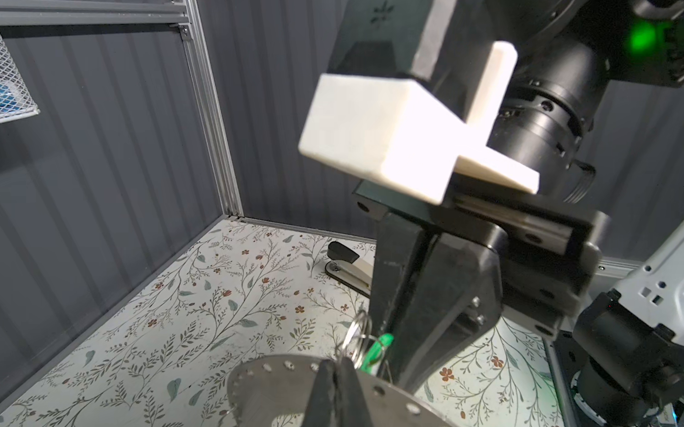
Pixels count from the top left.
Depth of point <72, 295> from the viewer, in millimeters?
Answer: 520 millimeters
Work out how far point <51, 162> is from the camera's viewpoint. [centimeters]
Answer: 46.1 centimeters
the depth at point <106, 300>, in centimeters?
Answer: 58.0 centimeters
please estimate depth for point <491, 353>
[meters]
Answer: 0.467 meters
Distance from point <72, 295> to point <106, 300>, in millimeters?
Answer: 66 millimeters
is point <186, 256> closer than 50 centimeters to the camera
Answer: no
